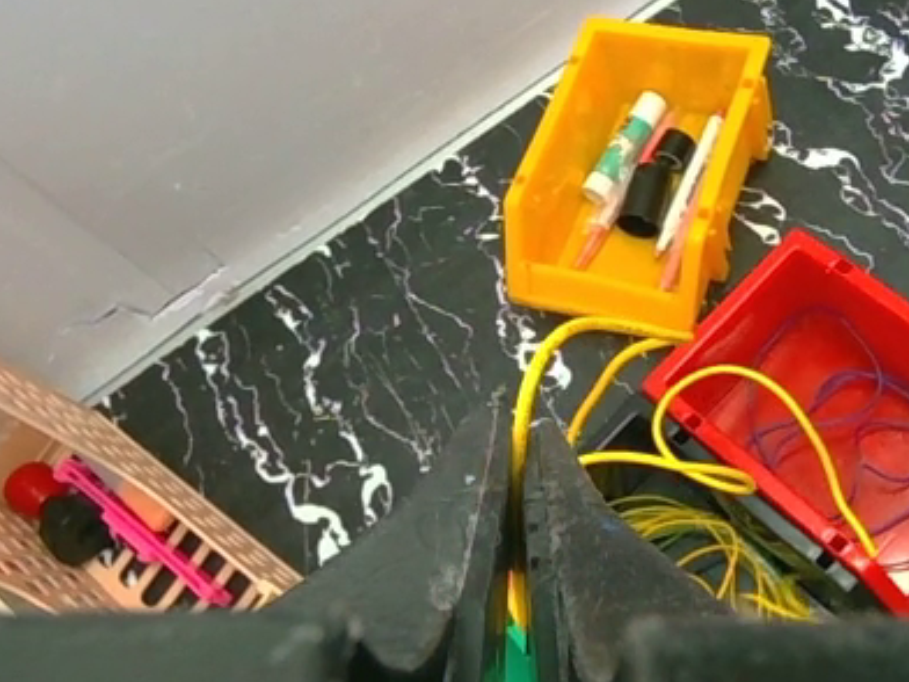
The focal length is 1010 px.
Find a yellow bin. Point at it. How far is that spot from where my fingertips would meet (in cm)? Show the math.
Where the fingertips would meet: at (515, 421), depth: about 14.9 cm
Yellow bin: at (703, 66), depth: about 61.8 cm
Forward = object depth - fingertip depth = 61.8 - 14.9 = 46.9 cm
Right of the fingertips: about 10.9 cm
Down from the fingertips: about -16.3 cm
Straight-line distance = sqrt(forward^2 + right^2 + down^2) = sqrt(46.9^2 + 10.9^2 + (-16.3)^2) = 50.8 cm
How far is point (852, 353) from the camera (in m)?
0.56
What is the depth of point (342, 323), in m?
0.68
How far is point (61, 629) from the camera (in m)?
0.03
